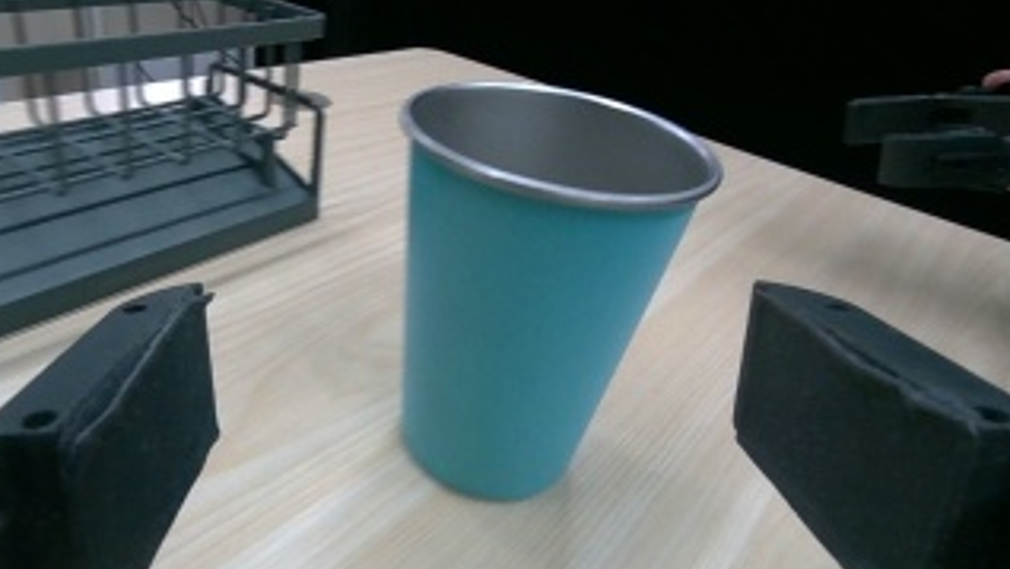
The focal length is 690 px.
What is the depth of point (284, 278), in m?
0.313
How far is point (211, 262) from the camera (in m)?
0.315
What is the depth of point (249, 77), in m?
0.364
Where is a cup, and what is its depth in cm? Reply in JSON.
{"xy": [535, 290], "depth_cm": 16.9}
